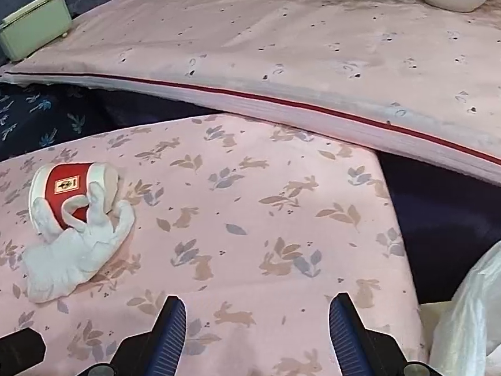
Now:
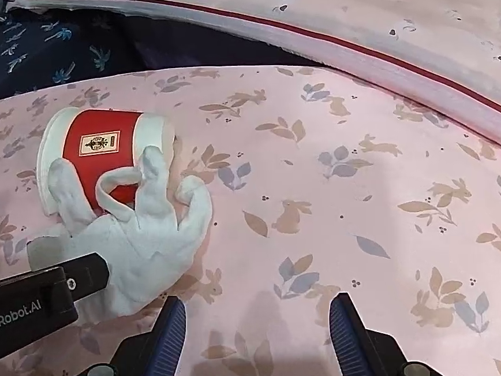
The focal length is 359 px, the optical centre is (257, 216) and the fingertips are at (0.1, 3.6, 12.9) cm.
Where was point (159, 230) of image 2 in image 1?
[101, 233]
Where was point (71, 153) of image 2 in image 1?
[49, 193]
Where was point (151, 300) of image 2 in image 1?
[96, 271]
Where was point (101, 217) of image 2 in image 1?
[66, 230]
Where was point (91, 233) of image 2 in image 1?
[61, 241]
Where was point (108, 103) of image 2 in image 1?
[77, 158]
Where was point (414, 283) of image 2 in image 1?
[263, 249]
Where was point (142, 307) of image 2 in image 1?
[90, 277]
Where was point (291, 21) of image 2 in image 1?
[196, 82]
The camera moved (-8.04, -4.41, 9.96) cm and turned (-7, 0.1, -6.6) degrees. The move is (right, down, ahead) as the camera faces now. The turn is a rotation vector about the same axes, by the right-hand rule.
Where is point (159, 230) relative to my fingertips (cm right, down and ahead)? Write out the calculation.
Match in image 1: (101, 233)
Lens distortion: large, but it has little effect on this depth
Without the rotation = (101, 233) rotated by (7, -0.1, 6.6) degrees = (101, 171)
Parallax in y = 171 - 230 = -59 px
Pixels from centre = 171 - 216 = -45 px
Depth = (focal length · move down - pixels from centre · move ahead) / parallax = (359 · (-4.41) - (-45) · 9.96) / (-59) = (-1583.19 - (-448.2)) / (-59) = -1134.99 / (-59) = 19.2 cm
Right of the camera ≈ -5.4 cm
Down from the camera ≈ 0.8 cm
Offset = (right, down, depth) - fingertips = (-5.4, 0.8, 19.2) - (0.1, 3.6, 12.9) = (-5.5, -2.8, 6.3) cm
Would the fingertips close on that exact spot? no
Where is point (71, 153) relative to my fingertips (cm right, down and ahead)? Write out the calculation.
Match in image 1: (49, 193)
Lens distortion: too large to triangulate
Depth by eye ≈ 20.0 cm
Right of the camera ≈ -11.6 cm
Down from the camera ≈ -3.9 cm
Offset = (right, down, depth) - fingertips = (-11.6, -3.9, 20.0) - (0.1, 3.6, 12.9) = (-11.7, -7.5, 7.1) cm
Would the fingertips close on that exact spot? no
